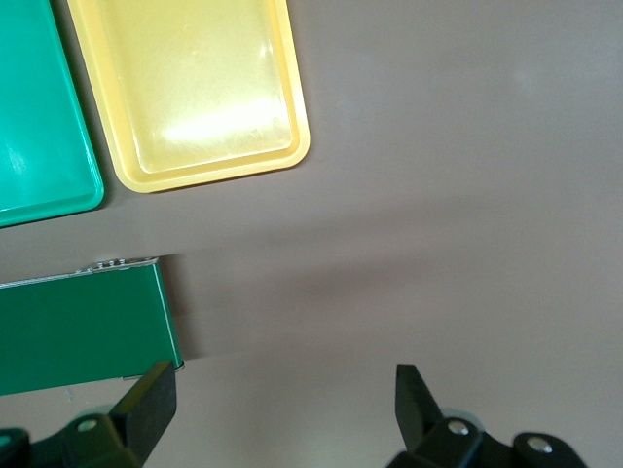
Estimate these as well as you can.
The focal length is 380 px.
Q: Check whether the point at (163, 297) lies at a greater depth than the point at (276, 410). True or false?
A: False
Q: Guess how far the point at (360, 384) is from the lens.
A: Approx. 59.7 centimetres
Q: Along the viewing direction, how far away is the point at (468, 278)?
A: Approx. 56.5 centimetres
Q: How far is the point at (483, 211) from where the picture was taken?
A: Approx. 54.6 centimetres
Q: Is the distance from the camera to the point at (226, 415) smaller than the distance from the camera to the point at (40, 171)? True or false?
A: False
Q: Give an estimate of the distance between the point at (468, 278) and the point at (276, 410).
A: Approx. 36.7 centimetres
